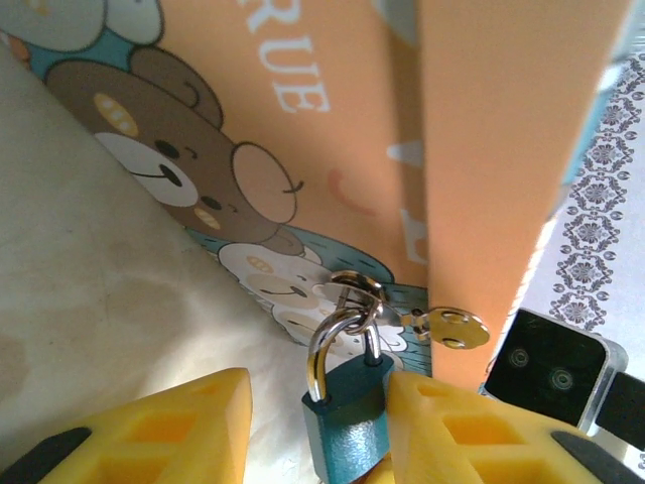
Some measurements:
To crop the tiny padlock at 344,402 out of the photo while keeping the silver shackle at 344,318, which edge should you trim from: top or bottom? bottom
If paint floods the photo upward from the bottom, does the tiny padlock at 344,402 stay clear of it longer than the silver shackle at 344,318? no
